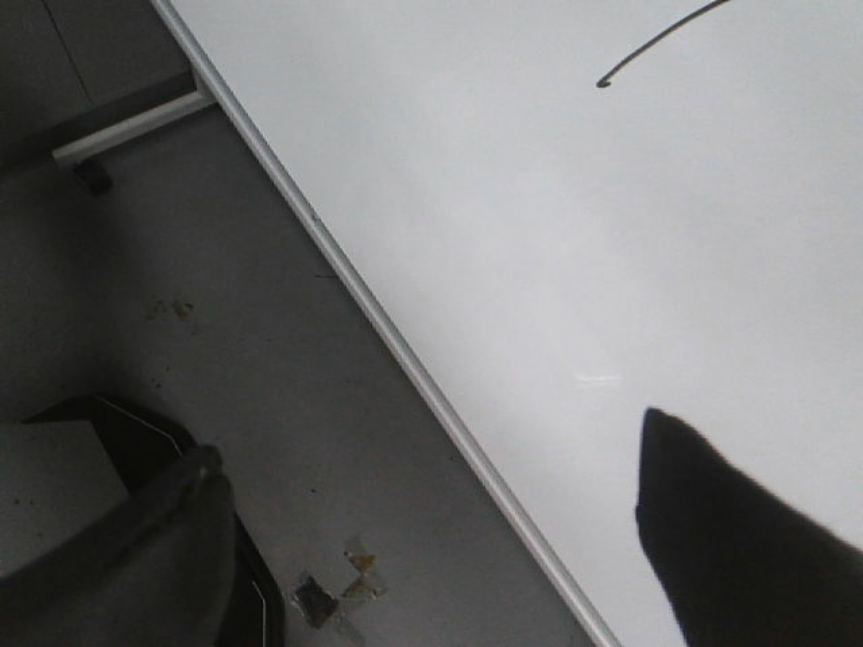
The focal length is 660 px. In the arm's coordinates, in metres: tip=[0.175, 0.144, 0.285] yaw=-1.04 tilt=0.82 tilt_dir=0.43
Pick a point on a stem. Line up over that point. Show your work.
Stem: pixel (647, 46)
Spot straight below the gripper: (369, 618)
Gap right in the picture ~ 0.126 m
Gap up in the picture ~ 0.243 m
Picture right, in the arm's axes = (cos(yaw), sin(yaw)) = (cos(-1.04), sin(-1.04)) = (0.506, -0.862)
Picture up, in the arm's axes = (-sin(yaw), cos(yaw)) = (0.862, 0.506)
Move = gap right * picture right + gap up * picture up = 0.126 * (0.506, -0.862) + 0.243 * (0.862, 0.506) = (0.273, 0.014) m
Target = tip + move = (0.175, 0.144) + (0.273, 0.014) = (0.448, 0.158) m
Length of the move = sqrt(0.273**2 + 0.014**2) = 0.273 m
Lined up to begin with (within 0.02 m)? 0.273 >= 0.02, so no
